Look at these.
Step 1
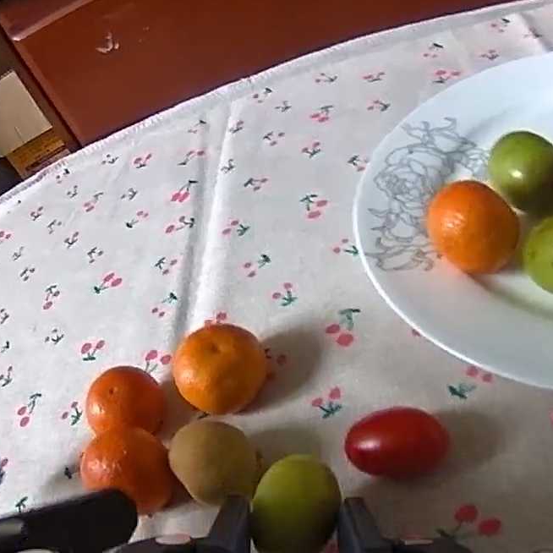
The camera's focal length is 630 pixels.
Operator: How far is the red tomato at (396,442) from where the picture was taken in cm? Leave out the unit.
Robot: 17.5
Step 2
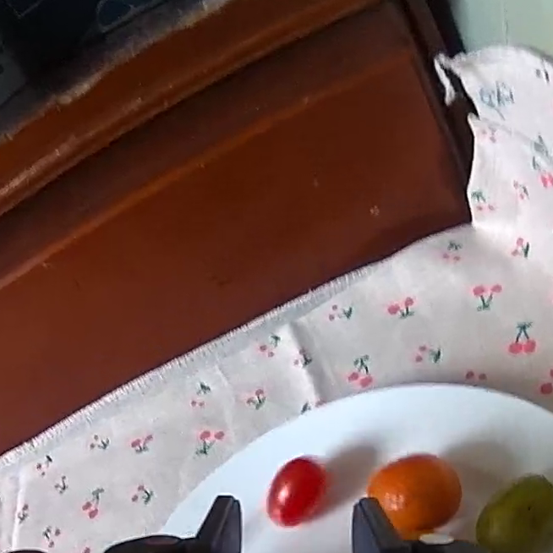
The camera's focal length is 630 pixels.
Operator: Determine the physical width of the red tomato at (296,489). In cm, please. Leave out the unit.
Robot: 2.1
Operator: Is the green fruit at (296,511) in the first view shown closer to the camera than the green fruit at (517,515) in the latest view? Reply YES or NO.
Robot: YES
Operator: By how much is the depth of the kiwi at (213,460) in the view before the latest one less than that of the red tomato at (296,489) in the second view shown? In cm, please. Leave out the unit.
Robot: 4.6
